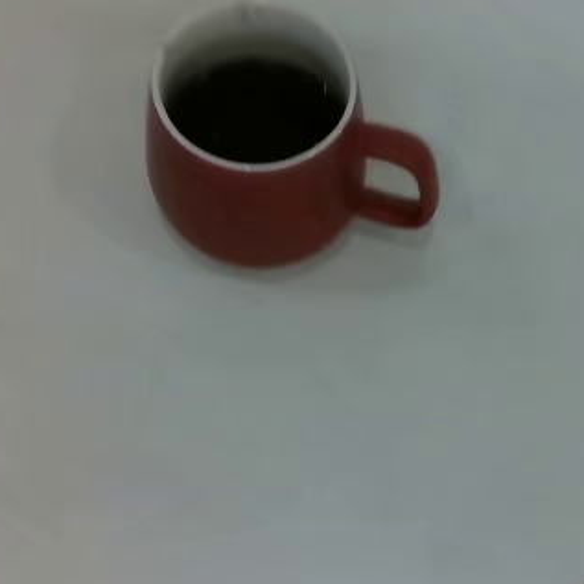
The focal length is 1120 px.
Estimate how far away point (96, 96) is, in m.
0.526
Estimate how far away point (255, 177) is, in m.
0.430
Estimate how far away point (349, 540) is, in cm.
46.0
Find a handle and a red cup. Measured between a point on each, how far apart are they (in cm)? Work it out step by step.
Handle: pixel (387, 144), depth: about 47.4 cm
Red cup: pixel (247, 214), depth: about 45.5 cm
Gap across the image: about 6.5 cm
Depth gap = 47.4 - 45.5 = 1.9 cm
Distance = sqrt(gap across the image^2 + depth gap^2) = sqrt(6.5^2 + 1.9^2) = 6.8 cm
